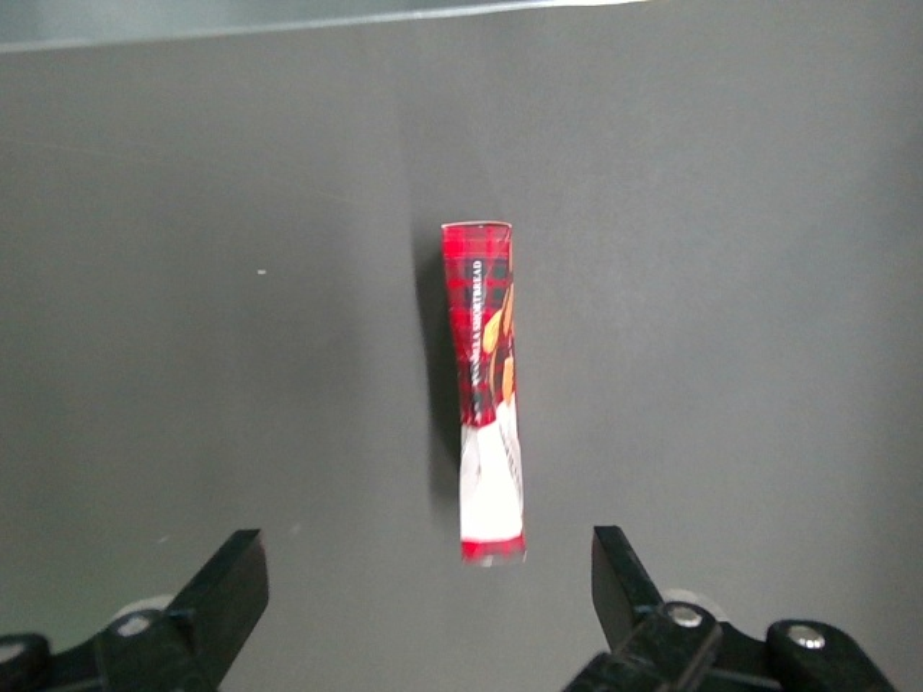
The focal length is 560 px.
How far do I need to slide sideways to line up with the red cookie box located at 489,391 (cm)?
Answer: 2.7 centimetres to the right
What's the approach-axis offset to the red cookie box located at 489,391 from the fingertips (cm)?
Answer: 17.8 centimetres
